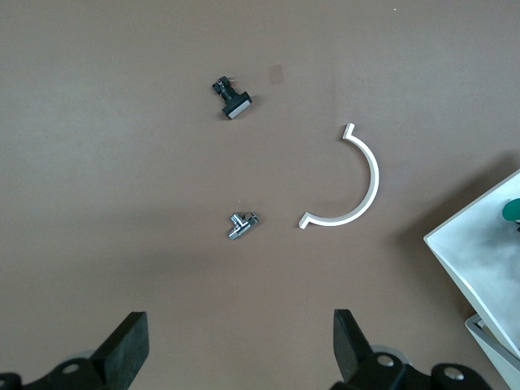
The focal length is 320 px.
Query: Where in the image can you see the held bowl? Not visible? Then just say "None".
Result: None
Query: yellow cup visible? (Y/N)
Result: N
